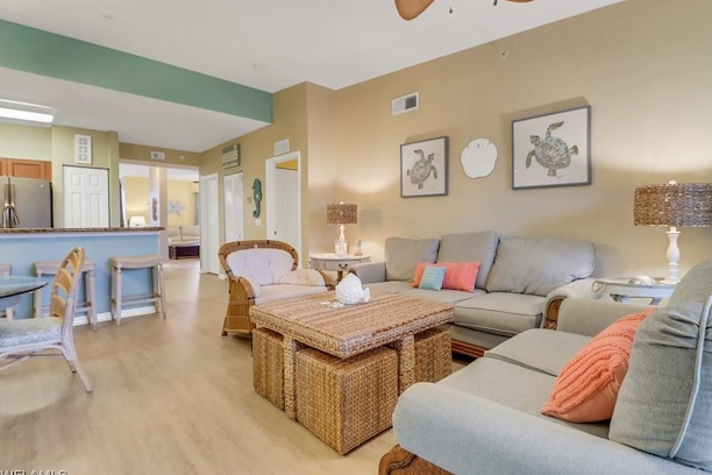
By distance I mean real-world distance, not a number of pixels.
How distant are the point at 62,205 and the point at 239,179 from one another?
261 cm

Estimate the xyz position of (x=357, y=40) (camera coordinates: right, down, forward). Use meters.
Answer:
(0.02, -2.02, 3.79)

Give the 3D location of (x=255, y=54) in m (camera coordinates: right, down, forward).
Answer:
(-1.13, -2.05, 4.16)

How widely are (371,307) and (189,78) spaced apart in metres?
4.01

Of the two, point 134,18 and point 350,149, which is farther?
point 350,149

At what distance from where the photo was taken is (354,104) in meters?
4.98

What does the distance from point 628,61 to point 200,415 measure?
157 inches

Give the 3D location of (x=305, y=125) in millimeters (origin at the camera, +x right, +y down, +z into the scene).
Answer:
(-680, -1509, 4973)

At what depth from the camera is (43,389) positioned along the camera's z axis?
94.0 inches

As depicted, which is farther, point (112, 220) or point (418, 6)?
point (112, 220)

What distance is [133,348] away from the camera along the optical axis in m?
3.17

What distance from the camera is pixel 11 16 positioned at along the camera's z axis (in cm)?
344

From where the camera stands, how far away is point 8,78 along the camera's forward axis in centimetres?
375

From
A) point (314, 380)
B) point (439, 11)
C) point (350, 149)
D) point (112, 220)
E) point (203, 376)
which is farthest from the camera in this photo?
point (112, 220)

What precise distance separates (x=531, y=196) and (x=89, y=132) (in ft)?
20.9

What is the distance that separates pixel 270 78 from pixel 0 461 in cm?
451

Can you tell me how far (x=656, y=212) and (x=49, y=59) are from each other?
545 centimetres

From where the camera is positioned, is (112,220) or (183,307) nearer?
(183,307)

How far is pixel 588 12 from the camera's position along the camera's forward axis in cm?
311

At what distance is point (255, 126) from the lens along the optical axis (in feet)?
18.7

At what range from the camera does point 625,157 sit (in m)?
2.95

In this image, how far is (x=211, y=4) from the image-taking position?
126 inches

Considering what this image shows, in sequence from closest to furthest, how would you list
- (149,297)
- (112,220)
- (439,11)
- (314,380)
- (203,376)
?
(314,380)
(203,376)
(439,11)
(149,297)
(112,220)
